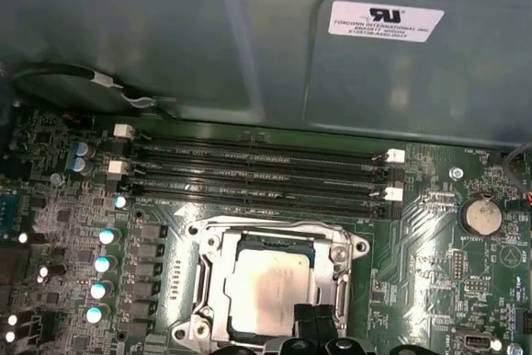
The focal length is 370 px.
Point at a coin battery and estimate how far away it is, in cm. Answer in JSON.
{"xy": [482, 216], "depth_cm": 20.0}
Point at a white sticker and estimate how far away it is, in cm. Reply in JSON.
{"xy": [386, 20], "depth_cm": 10.3}
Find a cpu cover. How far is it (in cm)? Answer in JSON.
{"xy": [345, 260], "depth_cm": 19.6}
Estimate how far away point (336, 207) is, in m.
0.204
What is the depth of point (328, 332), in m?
0.127
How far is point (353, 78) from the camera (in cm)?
14.3
